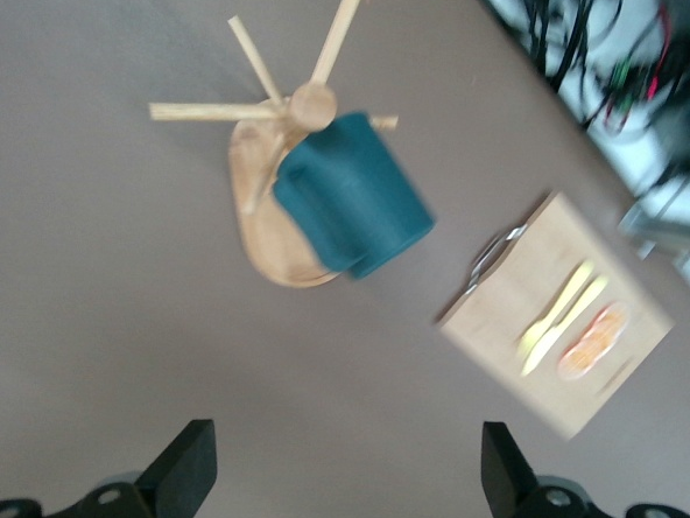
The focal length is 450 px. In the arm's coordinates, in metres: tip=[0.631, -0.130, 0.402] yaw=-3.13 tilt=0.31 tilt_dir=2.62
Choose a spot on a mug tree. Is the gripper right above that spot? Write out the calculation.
Mug tree: at (275, 232)
Where the gripper would land: (278, 253)
Gap right in the picture: about -0.002 m
Gap up in the picture: about 0.026 m
Picture right, in the arm's axes = (cos(yaw), sin(yaw)) = (cos(-3.13), sin(-3.13)) = (-1.000, -0.012)
Picture up, in the arm's axes = (-sin(yaw), cos(yaw)) = (0.012, -1.000)
Move = gap right * picture right + gap up * picture up = -0.002 * (-1.000, -0.012) + 0.026 * (0.012, -1.000) = (0.002, -0.026) m
New position = tip + move = (0.631, -0.130) + (0.002, -0.026) = (0.633, -0.156) m
Length of the move = sqrt(0.002^2 + (-0.026)^2) = 0.026 m
Lined up (within 0.02 m)? 0.026 >= 0.02, so no
